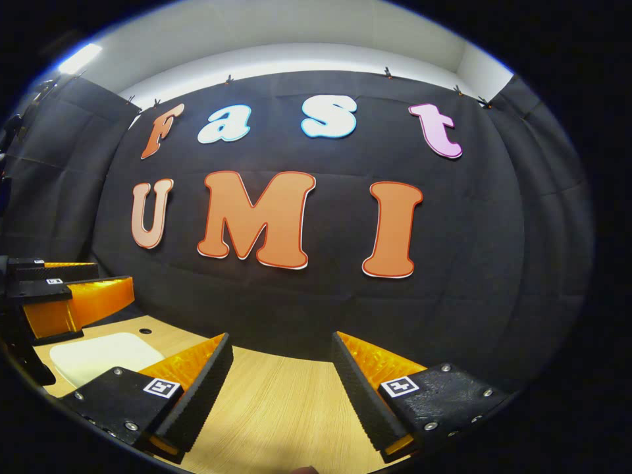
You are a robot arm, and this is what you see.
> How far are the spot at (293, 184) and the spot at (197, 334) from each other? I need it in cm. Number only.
71.4
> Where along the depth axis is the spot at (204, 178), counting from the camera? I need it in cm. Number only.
61.7
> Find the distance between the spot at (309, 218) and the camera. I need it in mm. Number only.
572
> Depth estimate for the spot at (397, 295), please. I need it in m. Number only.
0.557
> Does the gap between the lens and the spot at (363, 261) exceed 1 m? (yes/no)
No
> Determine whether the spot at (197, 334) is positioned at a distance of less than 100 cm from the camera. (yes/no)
Yes
